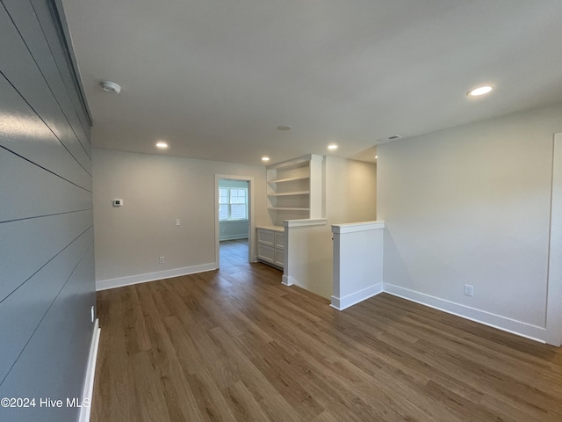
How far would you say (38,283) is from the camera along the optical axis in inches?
29.8

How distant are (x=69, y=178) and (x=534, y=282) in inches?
162

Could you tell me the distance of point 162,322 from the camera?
268 cm

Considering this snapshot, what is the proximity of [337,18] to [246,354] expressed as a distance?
2580 mm

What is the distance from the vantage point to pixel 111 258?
12.5 feet

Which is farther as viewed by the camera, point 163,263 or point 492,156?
point 163,263

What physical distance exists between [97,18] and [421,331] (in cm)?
361

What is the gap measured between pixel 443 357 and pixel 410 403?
732mm

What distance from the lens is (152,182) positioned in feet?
13.6

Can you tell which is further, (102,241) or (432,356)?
(102,241)

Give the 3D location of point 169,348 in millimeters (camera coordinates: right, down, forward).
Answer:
(-1081, 1338, 2199)

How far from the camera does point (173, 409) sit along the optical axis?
155cm

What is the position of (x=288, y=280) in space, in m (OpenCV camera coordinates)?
(0.13, 1.21, 3.92)

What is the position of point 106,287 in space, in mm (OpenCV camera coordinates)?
(-2883, 1256, 3736)

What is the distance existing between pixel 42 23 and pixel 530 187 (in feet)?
12.6

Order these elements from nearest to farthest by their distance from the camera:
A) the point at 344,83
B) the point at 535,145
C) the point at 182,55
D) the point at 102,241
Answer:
the point at 182,55, the point at 344,83, the point at 535,145, the point at 102,241

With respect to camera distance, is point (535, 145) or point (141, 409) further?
point (535, 145)

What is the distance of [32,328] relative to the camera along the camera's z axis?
68 centimetres

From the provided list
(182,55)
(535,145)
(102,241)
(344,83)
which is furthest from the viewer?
(102,241)

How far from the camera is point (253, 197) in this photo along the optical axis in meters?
5.37

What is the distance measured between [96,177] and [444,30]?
4.63 m

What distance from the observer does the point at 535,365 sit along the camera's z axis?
1.95 meters

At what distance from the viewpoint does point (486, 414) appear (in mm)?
1515
